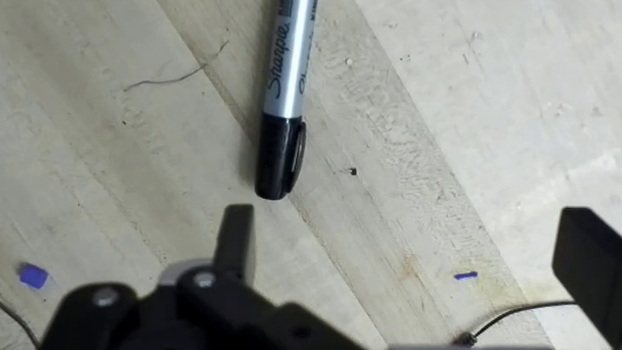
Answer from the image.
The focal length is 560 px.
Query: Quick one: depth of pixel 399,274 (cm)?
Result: 35.7
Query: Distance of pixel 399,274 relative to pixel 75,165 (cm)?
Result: 21.1
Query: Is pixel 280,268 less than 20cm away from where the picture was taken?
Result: no
